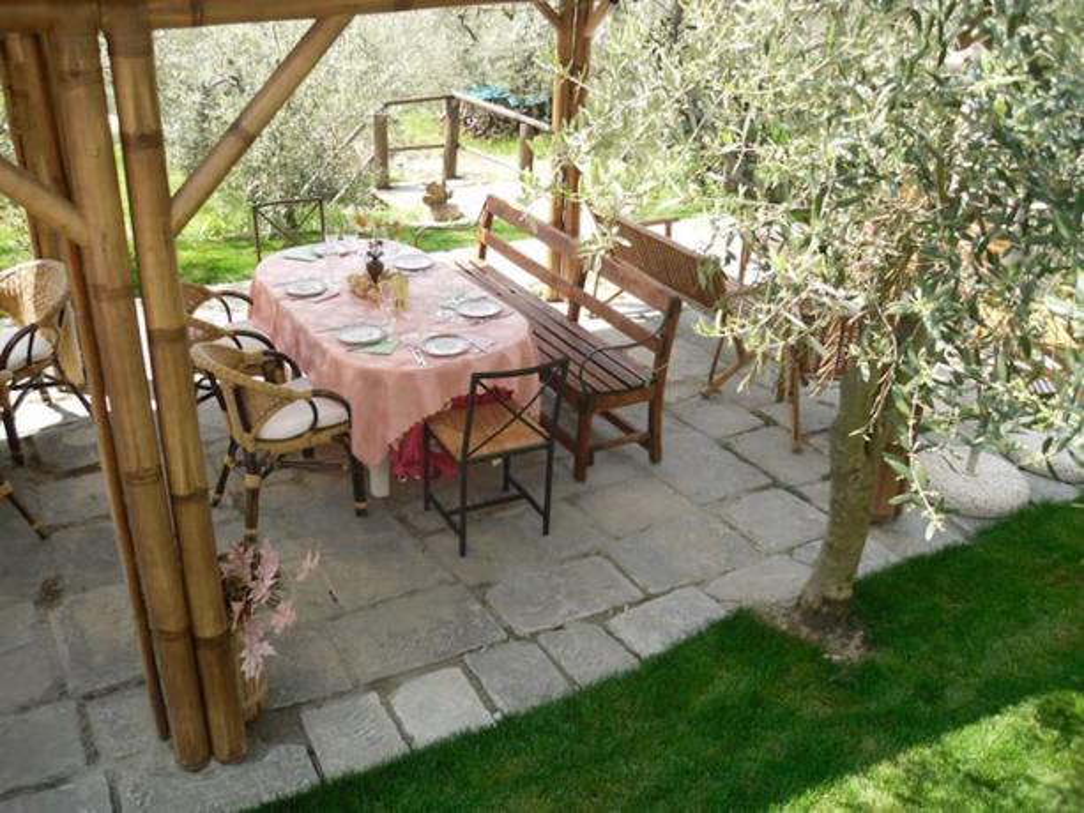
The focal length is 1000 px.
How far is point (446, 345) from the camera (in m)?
4.811
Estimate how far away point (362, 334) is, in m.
4.875
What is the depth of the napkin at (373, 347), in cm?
475.0
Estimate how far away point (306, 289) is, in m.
5.402
